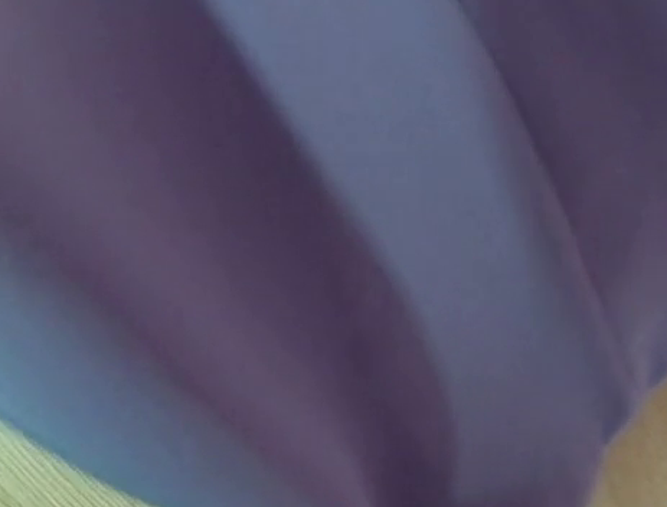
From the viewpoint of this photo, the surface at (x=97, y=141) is 11.3 cm away.
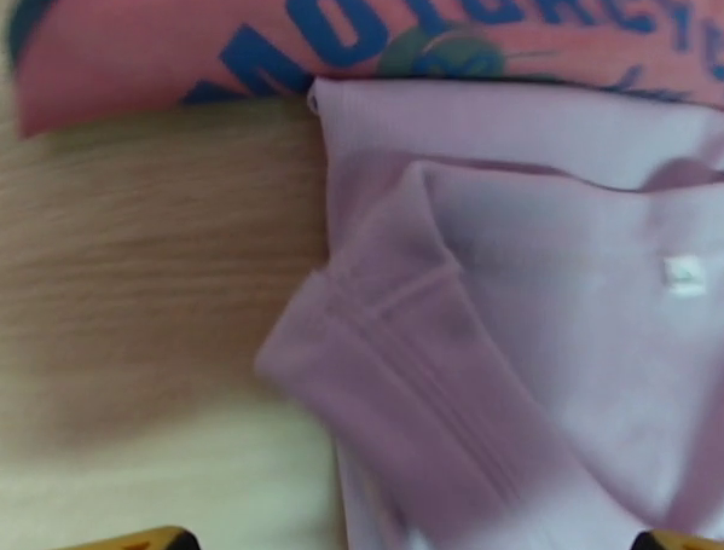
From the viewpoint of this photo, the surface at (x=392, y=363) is 12.0 cm away.
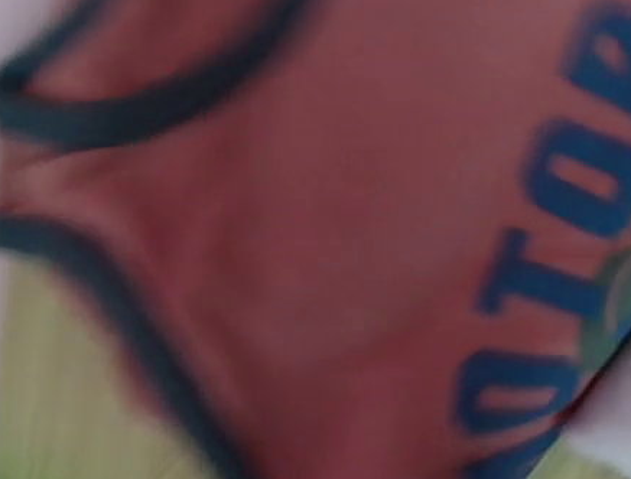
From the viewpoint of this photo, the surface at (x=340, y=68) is 14.0 cm away.
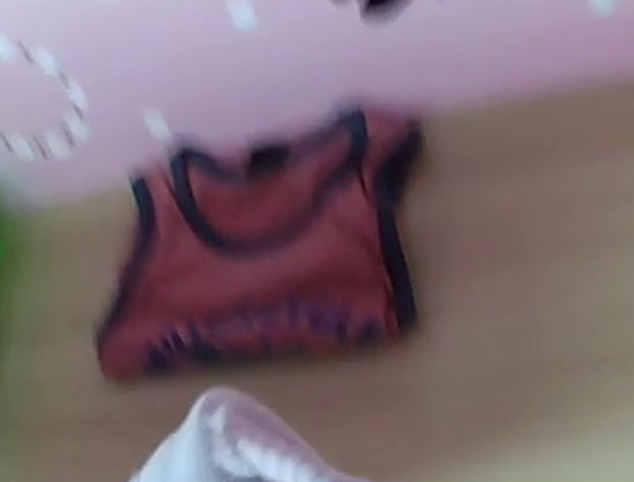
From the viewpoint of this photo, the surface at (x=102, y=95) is 71.6 cm away.
